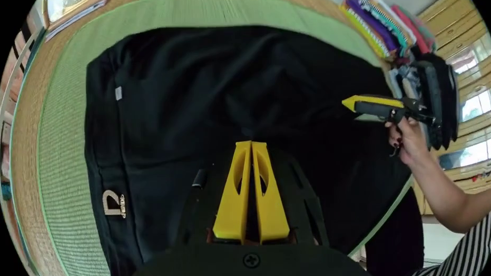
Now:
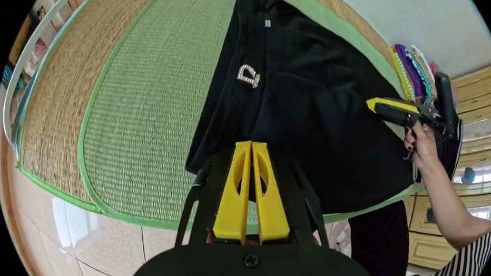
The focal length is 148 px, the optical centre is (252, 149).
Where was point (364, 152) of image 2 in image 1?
[325, 201]
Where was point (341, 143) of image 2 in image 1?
hidden
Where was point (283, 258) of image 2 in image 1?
on the gripper
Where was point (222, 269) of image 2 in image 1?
on the gripper
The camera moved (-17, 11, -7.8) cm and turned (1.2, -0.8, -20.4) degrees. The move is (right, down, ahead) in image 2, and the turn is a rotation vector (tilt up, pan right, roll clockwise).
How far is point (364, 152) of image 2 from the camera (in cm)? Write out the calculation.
Match in image 1: (325, 201)
Lens distortion: too large to triangulate
Depth ≈ 27.5 cm
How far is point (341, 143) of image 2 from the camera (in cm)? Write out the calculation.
Match in image 1: hidden, so can't triangulate
Depth ≈ 25.2 cm
